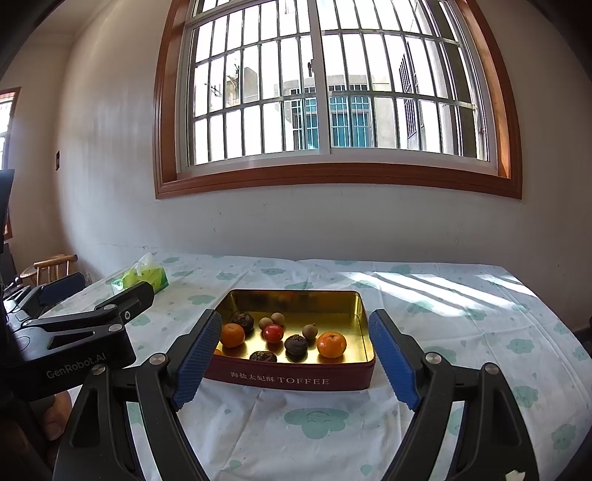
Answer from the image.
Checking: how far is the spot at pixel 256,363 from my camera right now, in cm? About 23.7 centimetres
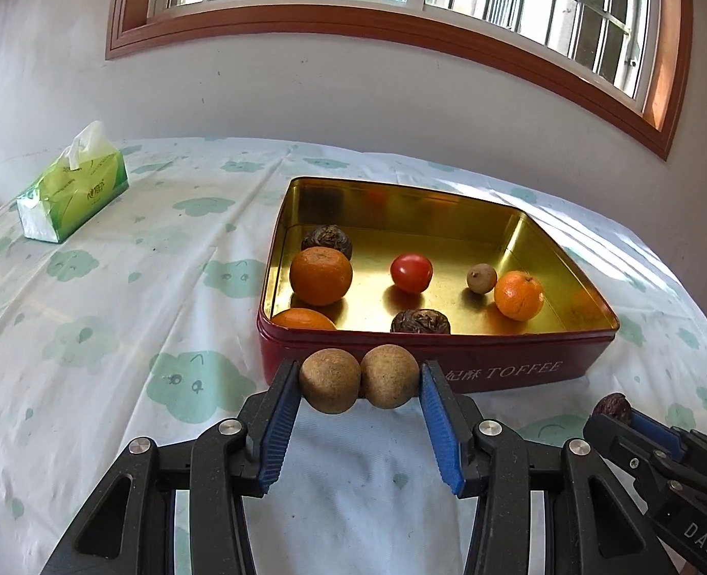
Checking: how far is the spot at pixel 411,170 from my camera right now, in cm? About 46.3 centimetres
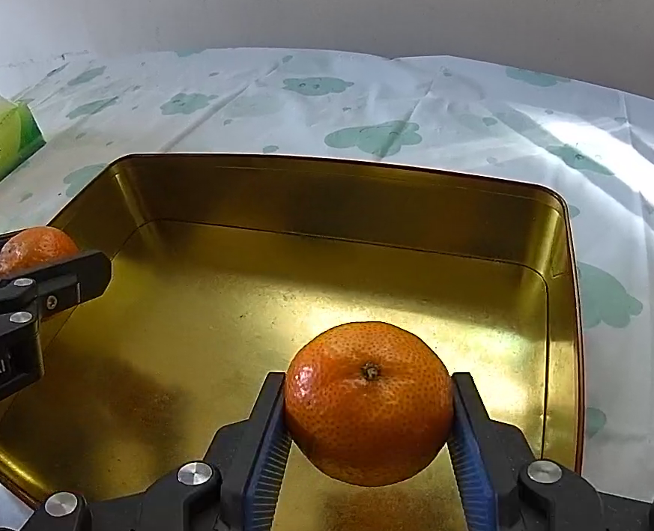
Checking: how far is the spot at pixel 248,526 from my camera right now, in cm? About 7.0 centimetres
